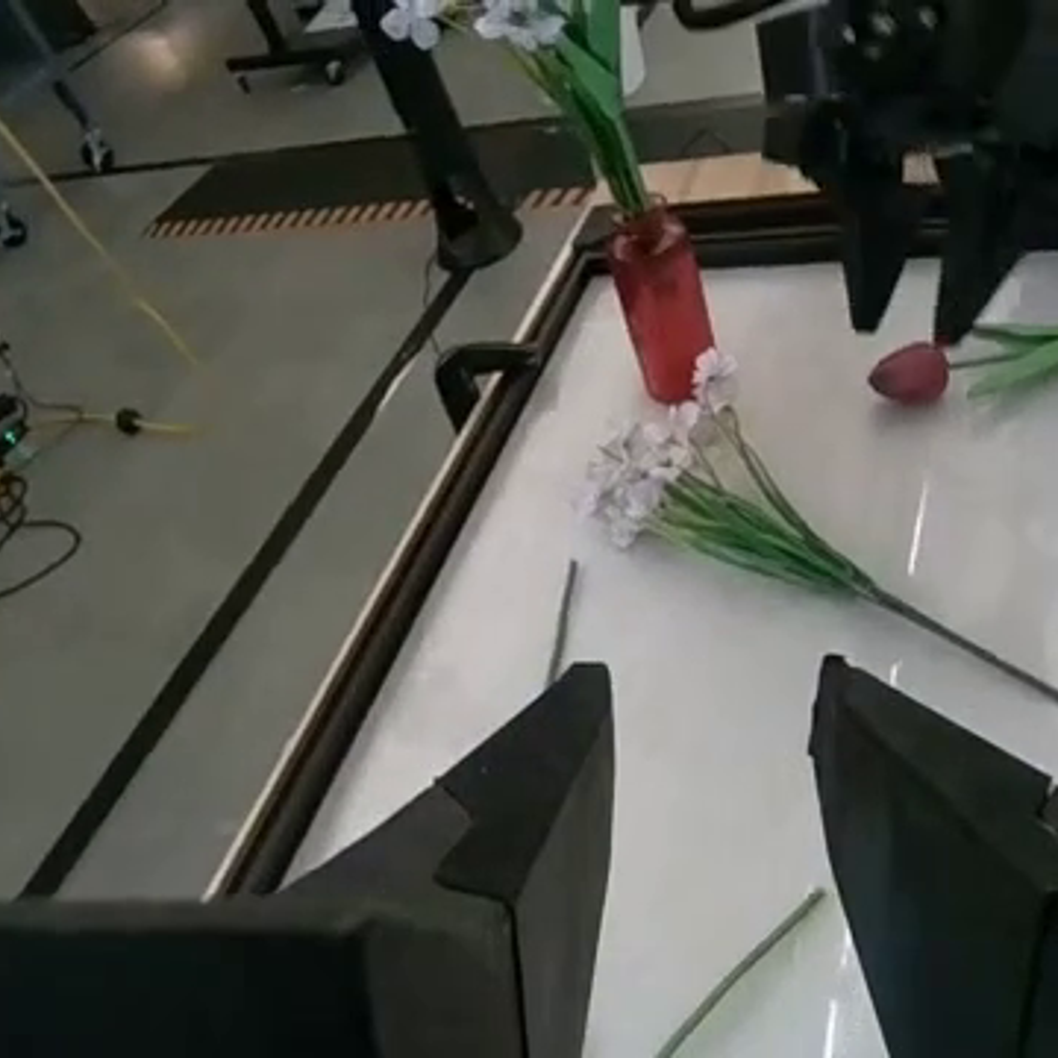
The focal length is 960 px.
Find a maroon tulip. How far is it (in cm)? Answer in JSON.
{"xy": [909, 371], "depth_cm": 56.3}
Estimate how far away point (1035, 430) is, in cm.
53.8
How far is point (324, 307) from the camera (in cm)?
261.3
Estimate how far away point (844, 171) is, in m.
0.414
